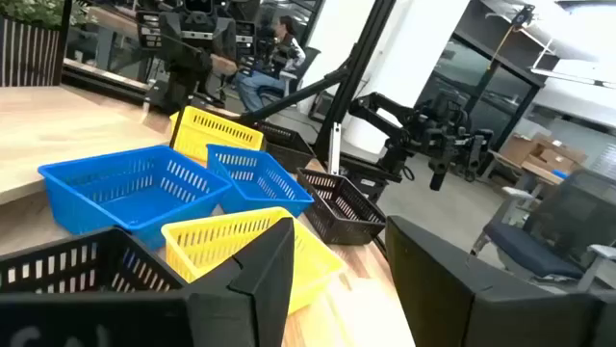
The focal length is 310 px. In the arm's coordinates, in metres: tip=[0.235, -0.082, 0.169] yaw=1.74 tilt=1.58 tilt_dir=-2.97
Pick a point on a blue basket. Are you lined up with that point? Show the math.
Blue basket: at (140, 189)
Spot straight below the gripper: below the picture
Offset right in the picture ≈ -0.172 m
Offset up in the picture ≈ 0.270 m
Picture right, in the arm's axes = (cos(yaw), sin(yaw)) = (cos(1.74), sin(1.74)) = (-0.168, 0.986)
Picture up, in the arm's axes = (-sin(yaw), cos(yaw)) = (-0.986, -0.168)
Move = offset right × picture right + offset up × picture up = -0.172 × (-0.168, 0.986) + 0.270 × (-0.986, -0.168) = (-0.237, -0.215) m
Goal = tip + move = (0.235, -0.082) + (-0.237, -0.215) = (-0.002, -0.297) m
Distance to move = √((-0.237)² + (-0.215)²) = 0.320 m
Lined up (within 0.02 m)? 0.320 ≥ 0.02, so no
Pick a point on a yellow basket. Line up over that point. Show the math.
Yellow basket: at (206, 240)
Spot straight below the gripper: below the picture
Offset right in the picture ≈ -0.062 m
Offset up in the picture ≈ 0.179 m
Picture right, in the arm's axes = (cos(yaw), sin(yaw)) = (cos(1.74), sin(1.74)) = (-0.168, 0.986)
Picture up, in the arm's axes = (-sin(yaw), cos(yaw)) = (-0.986, -0.168)
Move = offset right × picture right + offset up × picture up = -0.062 × (-0.168, 0.986) + 0.179 × (-0.986, -0.168) = (-0.166, -0.091) m
Goal = tip + move = (0.235, -0.082) + (-0.166, -0.091) = (0.069, -0.173) m
Distance to move = √((-0.166)² + (-0.091)²) = 0.189 m
Lined up already (within 0.02 m)? 0.189 ≥ 0.02, so no
